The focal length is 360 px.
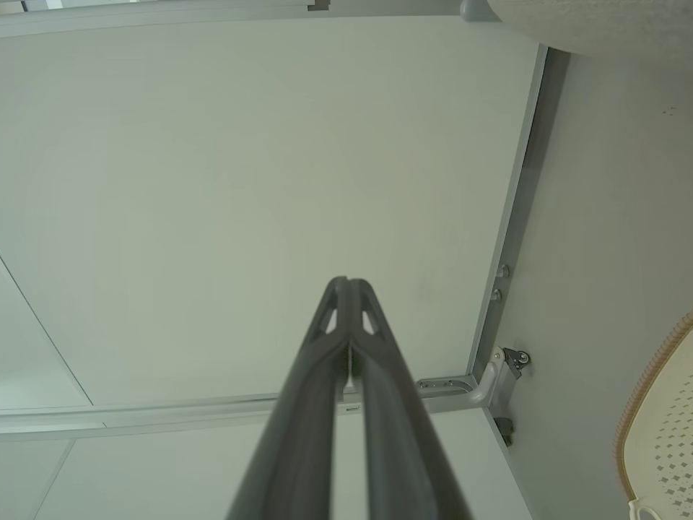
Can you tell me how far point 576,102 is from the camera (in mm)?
671

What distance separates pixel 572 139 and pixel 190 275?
87.8 cm

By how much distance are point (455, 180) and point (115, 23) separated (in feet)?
2.310

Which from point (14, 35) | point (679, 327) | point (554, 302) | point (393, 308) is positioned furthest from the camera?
point (393, 308)

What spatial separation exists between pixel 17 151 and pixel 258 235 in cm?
50.5

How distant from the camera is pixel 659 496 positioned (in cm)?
40.6

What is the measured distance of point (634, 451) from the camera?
0.422 metres

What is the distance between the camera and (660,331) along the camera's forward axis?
53.8 cm

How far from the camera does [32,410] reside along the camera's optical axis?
3.453 ft

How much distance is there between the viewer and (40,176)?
0.693 m

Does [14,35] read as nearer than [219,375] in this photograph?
Yes

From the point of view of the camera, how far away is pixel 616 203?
0.602 metres

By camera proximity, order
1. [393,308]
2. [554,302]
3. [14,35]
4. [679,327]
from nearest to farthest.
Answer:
[679,327] → [14,35] → [554,302] → [393,308]

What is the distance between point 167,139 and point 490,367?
0.926 metres

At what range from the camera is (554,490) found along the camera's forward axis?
0.832 m

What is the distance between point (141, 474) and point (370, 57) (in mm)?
1117

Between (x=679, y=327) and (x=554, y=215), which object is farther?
(x=554, y=215)

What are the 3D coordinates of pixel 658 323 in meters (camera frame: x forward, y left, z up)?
(0.542, -0.482, -0.099)

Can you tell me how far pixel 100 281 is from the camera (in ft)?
2.730

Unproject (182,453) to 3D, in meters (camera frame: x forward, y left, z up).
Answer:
(0.932, 0.443, -0.524)

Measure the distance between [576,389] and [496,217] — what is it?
1.326 ft

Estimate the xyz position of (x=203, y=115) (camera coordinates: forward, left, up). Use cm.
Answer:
(66.3, 27.3, 27.6)

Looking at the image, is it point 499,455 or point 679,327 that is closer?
point 679,327
